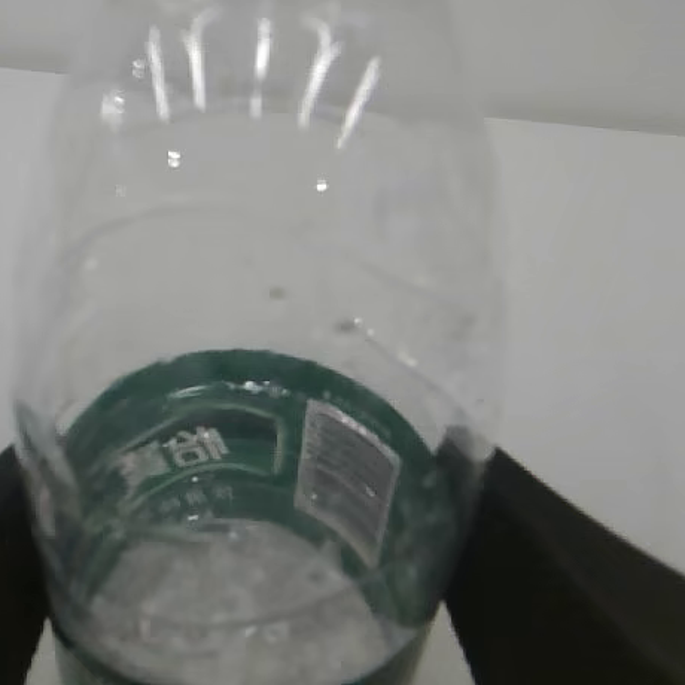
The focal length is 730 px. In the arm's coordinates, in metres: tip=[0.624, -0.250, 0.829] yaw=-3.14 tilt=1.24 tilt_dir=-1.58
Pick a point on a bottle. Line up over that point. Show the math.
Bottle: pixel (261, 268)
Spot straight below the gripper: (222, 643)
Error right in the image ≈ 0.015 m
Error up in the image ≈ 0.147 m
Image right, in the arm's axes = (cos(yaw), sin(yaw)) = (cos(-3.14), sin(-3.14)) = (-1.000, -0.002)
Image up, in the arm's axes = (-sin(yaw), cos(yaw)) = (0.002, -1.000)
Move = error right × image right + error up × image up = 0.015 × (-1.000, -0.002) + 0.147 × (0.002, -1.000) = (-0.015, -0.147) m
New position = tip + move = (0.624, -0.250) + (-0.015, -0.147) = (0.609, -0.397) m
Length of the move = √((-0.015)² + (-0.147)²) = 0.148 m
Already lined up (within 0.02 m)? 0.148 ≥ 0.02, so no
